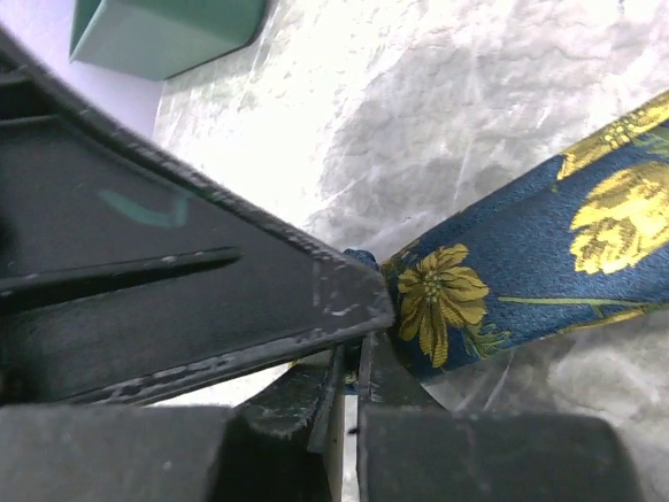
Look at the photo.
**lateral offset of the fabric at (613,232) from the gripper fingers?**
2.3 in right

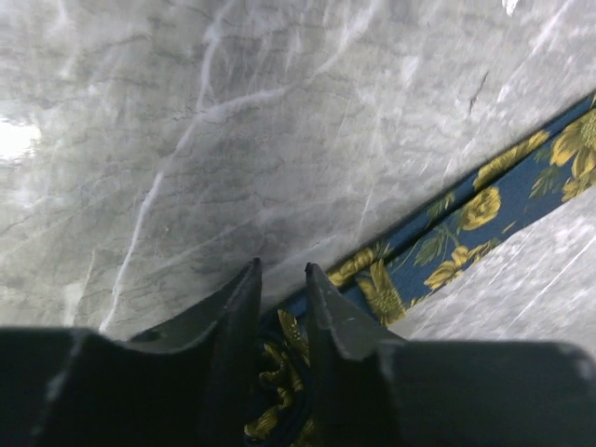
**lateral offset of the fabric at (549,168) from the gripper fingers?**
5.3 in right

